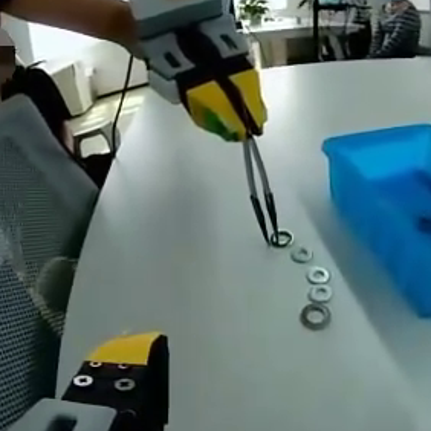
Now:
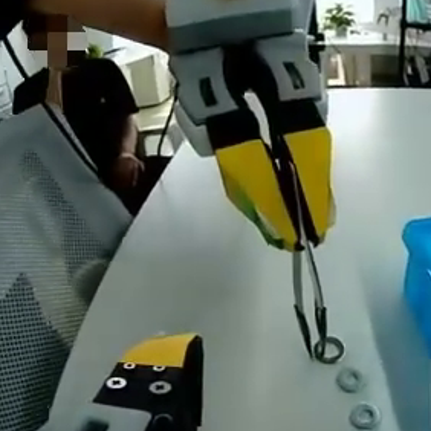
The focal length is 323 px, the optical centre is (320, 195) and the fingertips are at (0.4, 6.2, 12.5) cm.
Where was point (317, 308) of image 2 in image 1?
[266, 195]
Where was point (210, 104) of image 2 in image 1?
[175, 66]
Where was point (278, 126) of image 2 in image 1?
[224, 72]
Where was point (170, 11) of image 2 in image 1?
[136, 9]
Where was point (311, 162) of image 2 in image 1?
[249, 88]
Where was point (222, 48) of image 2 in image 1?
[174, 31]
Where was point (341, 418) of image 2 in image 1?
[300, 280]
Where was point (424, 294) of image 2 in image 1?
[346, 191]
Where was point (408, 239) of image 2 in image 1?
[327, 150]
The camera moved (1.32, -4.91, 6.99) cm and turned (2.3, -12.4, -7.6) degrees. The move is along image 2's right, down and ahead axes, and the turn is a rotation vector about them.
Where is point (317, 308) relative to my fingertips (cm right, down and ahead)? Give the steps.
In image 1: (266, 195)
Lens distortion: small
Corrected for the turn = (266, 195) rotated by (-2.3, 12.4, 7.6) degrees = (336, 205)
Parallax in y = 205 - 308 = -103 px
Pixels from centre = 205 - 195 = 10 px
Depth = (focal length * move down - pixels from centre * move ahead) / parallax = (323 * (-4.91) - 10 * 6.99) / (-103) = (-1585.93 - 69.9) / (-103) = -1655.83 / (-103) = 16.1 cm
Right of the camera: about -0.2 cm
Down from the camera: about 5.9 cm
From the fingertips = (right, down, depth) - fingertips = (-0.2, 5.9, 16.1) - (0.4, 6.2, 12.5) = (-0.6, -0.3, 3.6) cm
Between the fingers? no
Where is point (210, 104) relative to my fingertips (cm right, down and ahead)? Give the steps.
In image 1: (175, 66)
Lens distortion: too large to triangulate
Estimated depth: about 14.5 cm
Right of the camera: about -5.3 cm
Down from the camera: about -4.4 cm
From the fingertips = (right, down, depth) - fingertips = (-5.3, -4.4, 14.5) - (0.4, 6.2, 12.5) = (-5.7, -10.6, 2.0) cm
Between the fingers? no
